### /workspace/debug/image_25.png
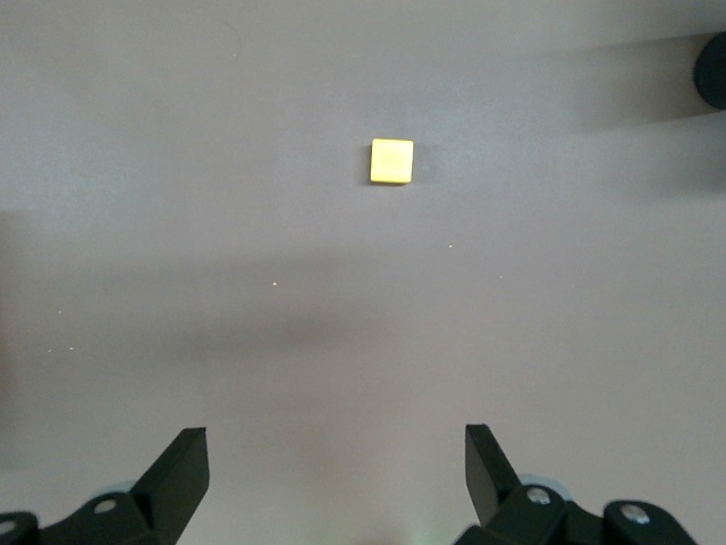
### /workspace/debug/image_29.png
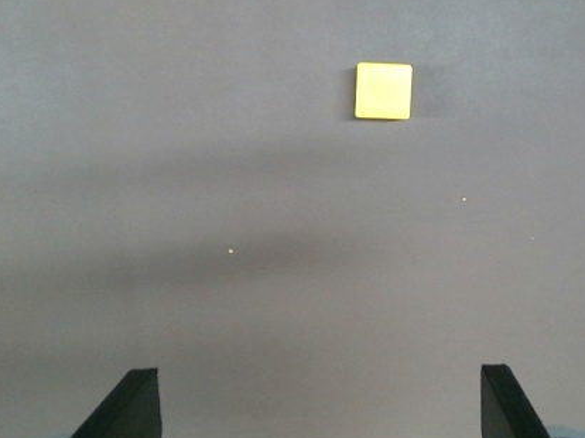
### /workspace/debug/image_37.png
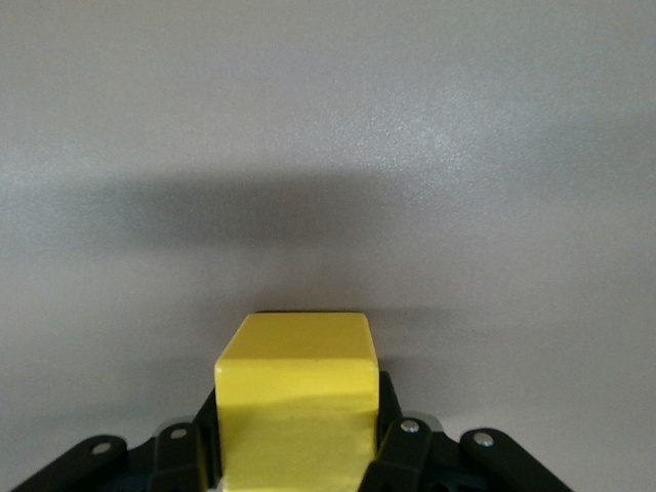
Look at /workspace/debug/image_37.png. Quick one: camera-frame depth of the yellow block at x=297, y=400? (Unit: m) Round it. 0.12 meters.
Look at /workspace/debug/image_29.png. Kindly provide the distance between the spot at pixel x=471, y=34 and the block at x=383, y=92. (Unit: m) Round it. 0.11 meters.
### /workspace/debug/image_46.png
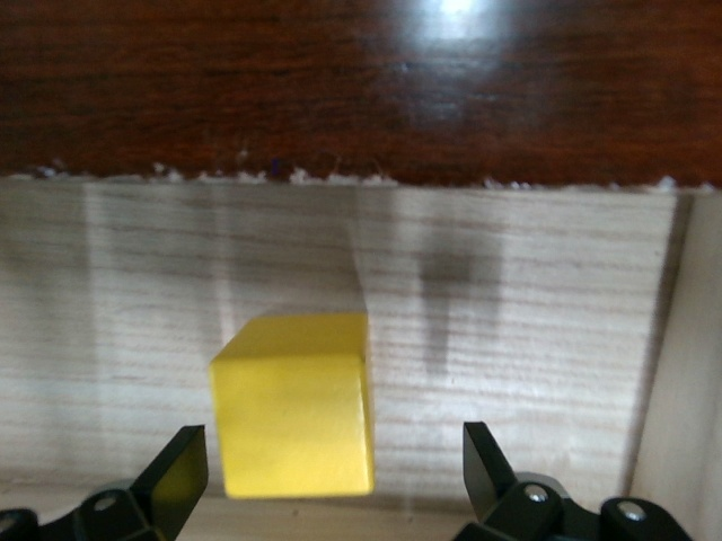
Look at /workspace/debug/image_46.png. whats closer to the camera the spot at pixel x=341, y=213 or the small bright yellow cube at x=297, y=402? The small bright yellow cube at x=297, y=402.
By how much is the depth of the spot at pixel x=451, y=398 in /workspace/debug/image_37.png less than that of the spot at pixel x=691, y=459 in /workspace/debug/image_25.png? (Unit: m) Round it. 0.48 meters.
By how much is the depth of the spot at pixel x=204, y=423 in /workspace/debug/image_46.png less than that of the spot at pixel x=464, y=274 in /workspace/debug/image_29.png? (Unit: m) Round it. 0.37 meters.
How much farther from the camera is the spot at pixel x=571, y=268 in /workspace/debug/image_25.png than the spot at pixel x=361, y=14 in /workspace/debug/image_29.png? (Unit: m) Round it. 0.09 meters.
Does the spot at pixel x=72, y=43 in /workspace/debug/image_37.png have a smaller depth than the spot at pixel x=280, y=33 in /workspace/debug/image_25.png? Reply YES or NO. YES.
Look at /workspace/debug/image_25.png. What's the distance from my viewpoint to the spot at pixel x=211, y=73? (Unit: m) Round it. 0.56 meters.
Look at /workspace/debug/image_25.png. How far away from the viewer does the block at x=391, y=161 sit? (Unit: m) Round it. 0.54 meters.
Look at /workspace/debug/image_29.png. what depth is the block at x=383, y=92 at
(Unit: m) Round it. 0.49 meters.
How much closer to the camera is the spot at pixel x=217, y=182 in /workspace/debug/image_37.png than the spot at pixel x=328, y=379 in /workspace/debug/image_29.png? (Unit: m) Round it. 0.45 meters.
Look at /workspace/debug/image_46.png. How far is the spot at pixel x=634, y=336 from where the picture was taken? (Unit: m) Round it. 0.18 meters.
